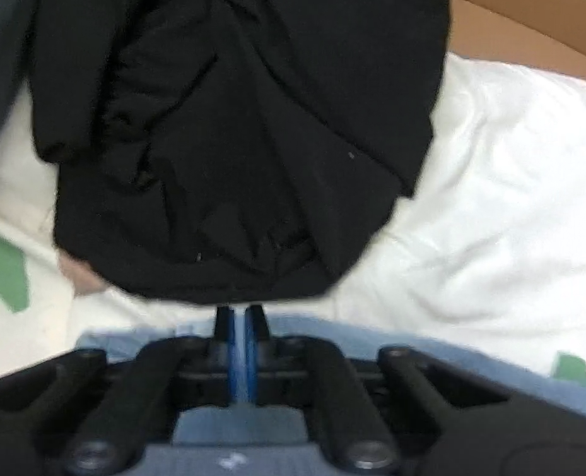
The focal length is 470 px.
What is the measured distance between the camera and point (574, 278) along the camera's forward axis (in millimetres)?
259

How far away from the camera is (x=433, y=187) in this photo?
0.269 metres

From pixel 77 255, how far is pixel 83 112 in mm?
69

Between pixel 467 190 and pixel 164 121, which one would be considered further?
pixel 467 190

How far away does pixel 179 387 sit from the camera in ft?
0.286

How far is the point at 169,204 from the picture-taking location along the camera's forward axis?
0.219 metres

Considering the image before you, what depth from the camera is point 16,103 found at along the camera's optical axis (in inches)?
9.50

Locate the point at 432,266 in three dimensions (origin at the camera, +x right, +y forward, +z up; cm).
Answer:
(7.7, 24.9, -1.6)

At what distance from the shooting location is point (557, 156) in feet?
0.994

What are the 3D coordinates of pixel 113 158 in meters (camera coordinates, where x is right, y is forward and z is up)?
(-0.087, 0.213, 0.038)

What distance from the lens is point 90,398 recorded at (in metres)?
0.078

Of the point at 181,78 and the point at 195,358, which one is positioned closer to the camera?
the point at 195,358

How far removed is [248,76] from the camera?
22.3 centimetres

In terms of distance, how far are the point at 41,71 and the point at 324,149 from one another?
0.490ft

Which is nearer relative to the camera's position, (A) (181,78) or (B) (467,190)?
(A) (181,78)

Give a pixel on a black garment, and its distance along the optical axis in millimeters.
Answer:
[238,141], 224 millimeters

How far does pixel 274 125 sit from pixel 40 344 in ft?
0.532

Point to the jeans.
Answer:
[506, 371]

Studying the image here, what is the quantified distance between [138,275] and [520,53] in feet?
1.298
